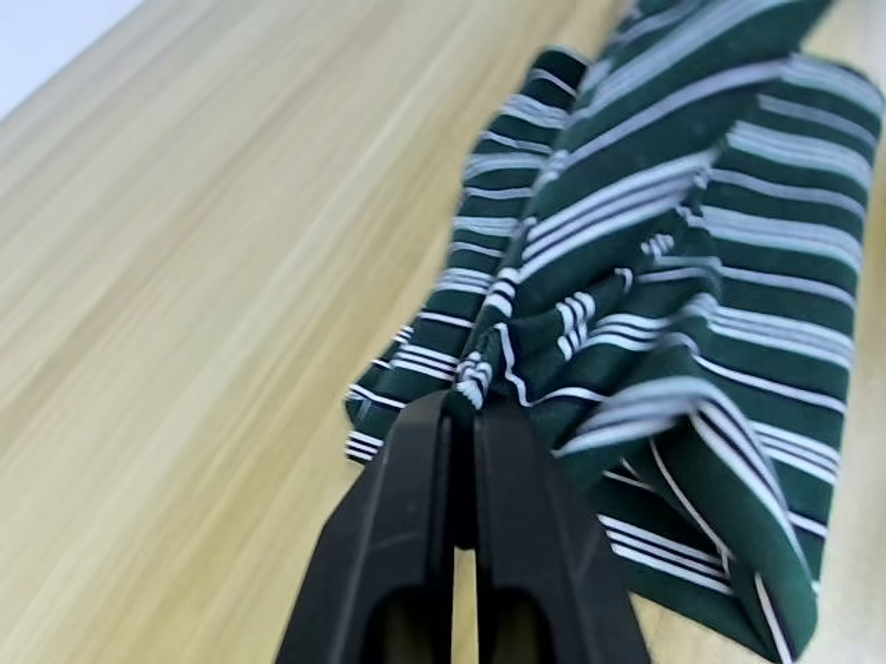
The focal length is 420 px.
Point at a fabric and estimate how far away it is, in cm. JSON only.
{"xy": [647, 282], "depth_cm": 14.2}
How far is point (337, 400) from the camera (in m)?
0.196
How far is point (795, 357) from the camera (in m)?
0.132
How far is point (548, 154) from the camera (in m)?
0.203
